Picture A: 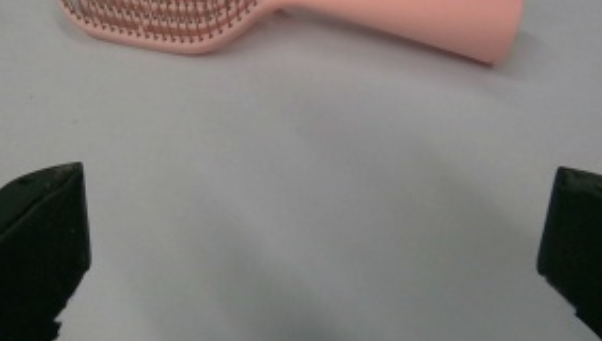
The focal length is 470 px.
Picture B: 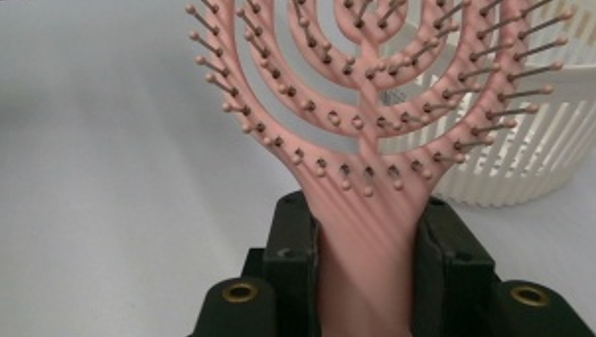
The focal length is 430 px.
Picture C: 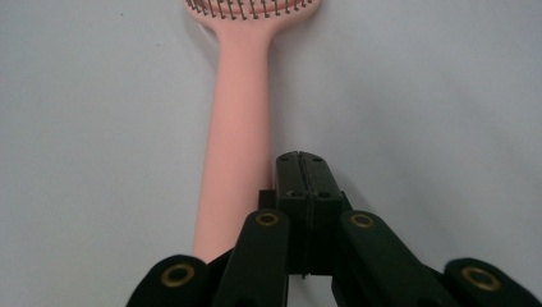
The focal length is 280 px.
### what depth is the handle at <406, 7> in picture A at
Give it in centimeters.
The depth is 19.6 cm.

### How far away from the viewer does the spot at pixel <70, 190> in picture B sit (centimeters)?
Maybe 27.3 cm.

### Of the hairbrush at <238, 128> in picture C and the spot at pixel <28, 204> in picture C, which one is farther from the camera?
The spot at pixel <28, 204> in picture C is more distant.

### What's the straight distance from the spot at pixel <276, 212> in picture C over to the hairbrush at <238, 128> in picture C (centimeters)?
Roughly 3.7 cm in a straight line.

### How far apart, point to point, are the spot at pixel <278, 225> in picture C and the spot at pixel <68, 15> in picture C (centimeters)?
Around 16.7 cm.

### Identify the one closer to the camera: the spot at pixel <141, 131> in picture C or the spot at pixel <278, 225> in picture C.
It looks like the spot at pixel <278, 225> in picture C is nearer.

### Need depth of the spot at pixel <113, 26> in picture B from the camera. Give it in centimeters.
Depth: 40.4 cm.

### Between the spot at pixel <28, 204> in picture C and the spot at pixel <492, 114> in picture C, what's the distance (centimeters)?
21.0 cm or so.

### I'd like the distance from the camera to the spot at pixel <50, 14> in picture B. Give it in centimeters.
Roughly 42.4 cm.

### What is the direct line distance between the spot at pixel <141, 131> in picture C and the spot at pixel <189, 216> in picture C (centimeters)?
That's roughly 4.7 cm.

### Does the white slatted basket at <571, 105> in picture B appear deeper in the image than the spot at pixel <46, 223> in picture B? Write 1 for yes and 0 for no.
0

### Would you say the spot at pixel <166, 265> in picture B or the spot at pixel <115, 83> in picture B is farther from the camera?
Looks like the spot at pixel <115, 83> in picture B.

